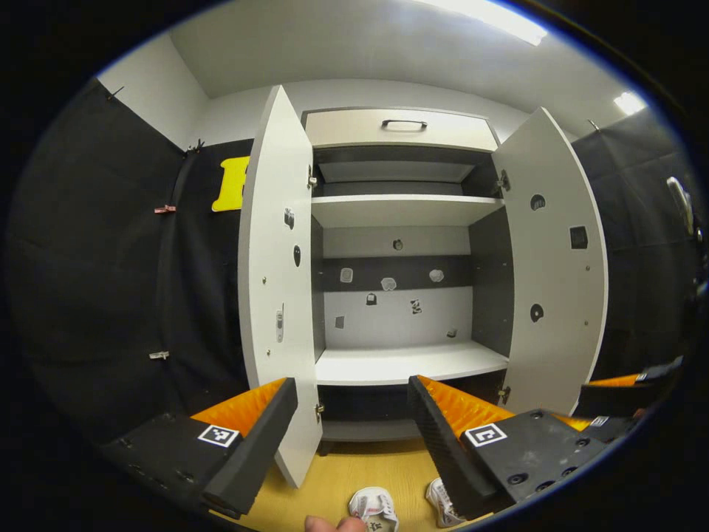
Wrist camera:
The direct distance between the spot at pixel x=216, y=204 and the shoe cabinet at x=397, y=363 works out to 1003 mm.
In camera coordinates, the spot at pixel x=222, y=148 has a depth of 948 mm.
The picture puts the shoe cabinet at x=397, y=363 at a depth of 552 mm.
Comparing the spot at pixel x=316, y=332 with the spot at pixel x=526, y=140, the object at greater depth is the spot at pixel x=316, y=332.
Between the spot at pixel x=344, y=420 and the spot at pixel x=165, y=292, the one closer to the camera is the spot at pixel x=344, y=420.
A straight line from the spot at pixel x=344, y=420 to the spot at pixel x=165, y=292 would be 882 mm long.
